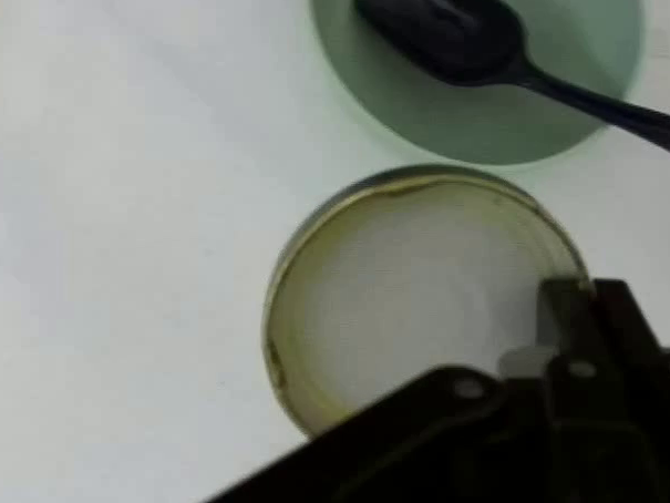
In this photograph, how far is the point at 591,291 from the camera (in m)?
0.156

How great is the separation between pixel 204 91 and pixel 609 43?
187 mm

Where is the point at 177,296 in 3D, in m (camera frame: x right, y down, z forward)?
(-0.068, 0.020, 0.374)

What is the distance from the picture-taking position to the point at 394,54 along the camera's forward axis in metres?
0.360

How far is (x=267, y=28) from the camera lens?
39.9 centimetres

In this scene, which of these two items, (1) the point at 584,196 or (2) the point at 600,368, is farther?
(1) the point at 584,196

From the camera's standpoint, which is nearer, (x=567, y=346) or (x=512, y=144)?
(x=567, y=346)

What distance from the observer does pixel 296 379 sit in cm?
15.4

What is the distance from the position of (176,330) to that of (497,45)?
18.8 cm

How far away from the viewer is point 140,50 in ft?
1.285

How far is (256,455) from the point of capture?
0.364 m

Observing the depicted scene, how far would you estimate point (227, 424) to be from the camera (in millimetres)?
365

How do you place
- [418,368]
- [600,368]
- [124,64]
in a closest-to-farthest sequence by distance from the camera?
[600,368] → [418,368] → [124,64]

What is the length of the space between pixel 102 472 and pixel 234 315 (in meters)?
0.084

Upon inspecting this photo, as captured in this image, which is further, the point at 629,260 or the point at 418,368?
the point at 629,260

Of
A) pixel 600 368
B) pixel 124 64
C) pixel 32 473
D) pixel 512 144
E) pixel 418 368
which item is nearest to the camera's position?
pixel 600 368

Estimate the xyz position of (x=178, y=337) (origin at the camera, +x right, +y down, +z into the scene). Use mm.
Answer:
(-67, 38, 370)

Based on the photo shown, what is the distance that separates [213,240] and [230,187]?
0.026 m

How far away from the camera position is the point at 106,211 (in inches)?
14.88

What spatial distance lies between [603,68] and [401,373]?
0.240 meters

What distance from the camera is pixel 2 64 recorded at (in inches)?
15.20

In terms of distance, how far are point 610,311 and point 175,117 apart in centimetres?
28.0

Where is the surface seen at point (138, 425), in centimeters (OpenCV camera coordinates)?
(-8.2, 7.4, 36.3)
